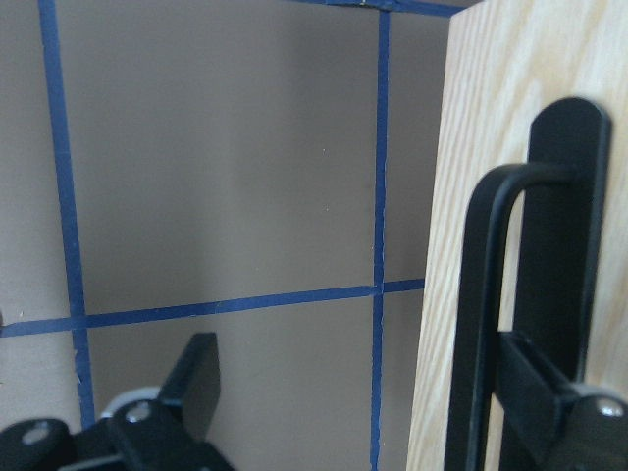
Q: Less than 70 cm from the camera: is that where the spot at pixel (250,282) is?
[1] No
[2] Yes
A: [2] Yes
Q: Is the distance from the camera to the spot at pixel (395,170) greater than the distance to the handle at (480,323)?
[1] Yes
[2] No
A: [1] Yes
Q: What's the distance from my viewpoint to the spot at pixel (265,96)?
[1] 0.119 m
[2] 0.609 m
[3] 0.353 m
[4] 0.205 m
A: [3] 0.353 m
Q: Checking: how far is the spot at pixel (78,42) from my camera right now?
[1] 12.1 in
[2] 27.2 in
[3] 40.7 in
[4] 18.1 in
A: [1] 12.1 in
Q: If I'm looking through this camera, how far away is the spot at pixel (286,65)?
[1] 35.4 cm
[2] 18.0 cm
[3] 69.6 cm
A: [1] 35.4 cm
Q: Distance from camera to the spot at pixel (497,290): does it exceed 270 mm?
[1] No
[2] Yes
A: [1] No
